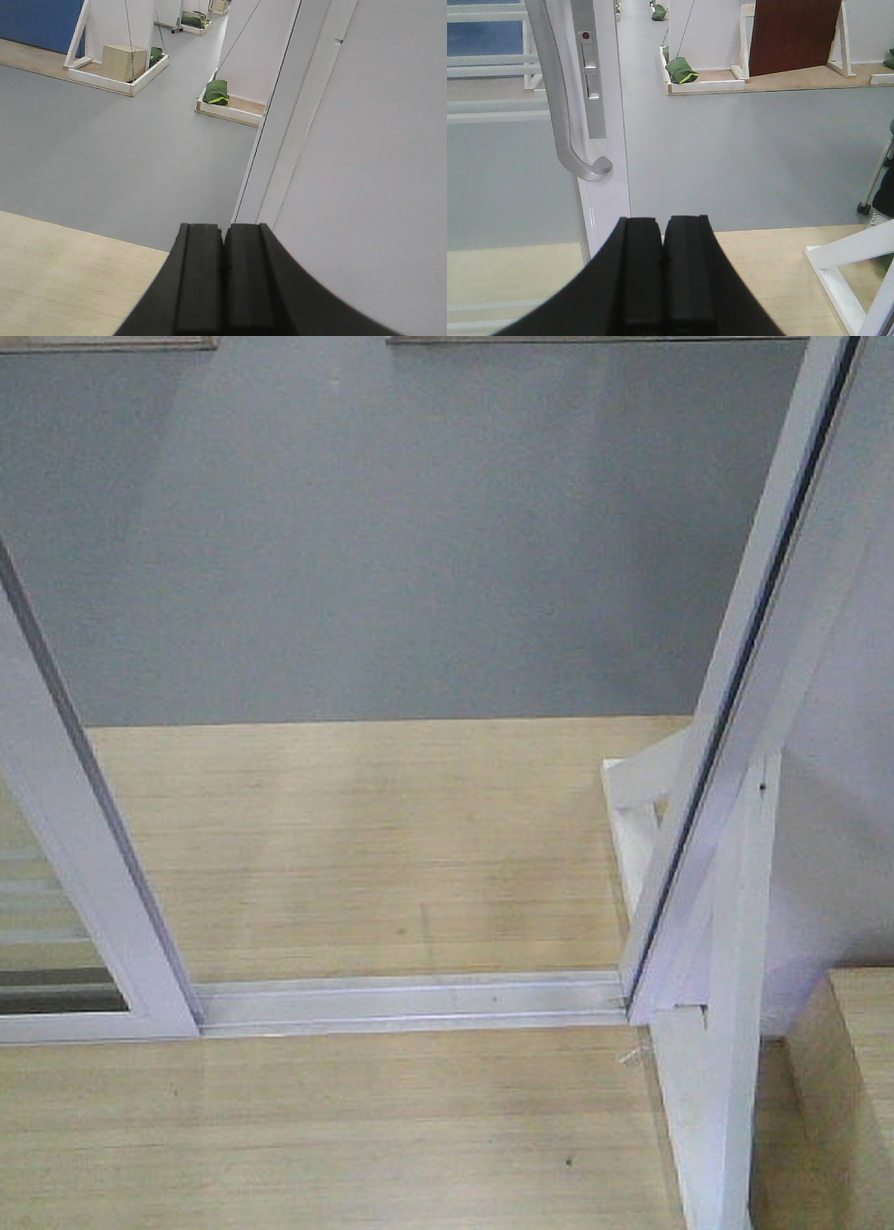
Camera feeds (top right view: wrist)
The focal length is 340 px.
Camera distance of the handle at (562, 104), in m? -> 0.43 meters
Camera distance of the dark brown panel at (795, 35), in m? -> 2.91 meters
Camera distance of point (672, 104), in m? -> 2.55 meters
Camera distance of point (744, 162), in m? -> 1.88 meters
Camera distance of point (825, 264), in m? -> 1.18 meters
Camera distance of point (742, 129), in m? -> 2.20 meters
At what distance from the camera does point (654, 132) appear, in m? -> 2.18 meters
